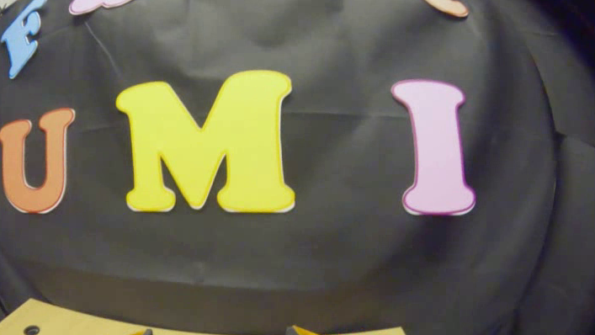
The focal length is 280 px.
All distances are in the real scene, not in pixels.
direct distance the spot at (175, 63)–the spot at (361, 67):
362 millimeters
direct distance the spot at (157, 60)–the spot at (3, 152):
548 millimeters
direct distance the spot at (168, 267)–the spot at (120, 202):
195 millimeters
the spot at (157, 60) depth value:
463 millimeters
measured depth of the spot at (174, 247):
487 millimeters
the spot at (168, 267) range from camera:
483 millimeters
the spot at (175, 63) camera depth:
465 millimeters
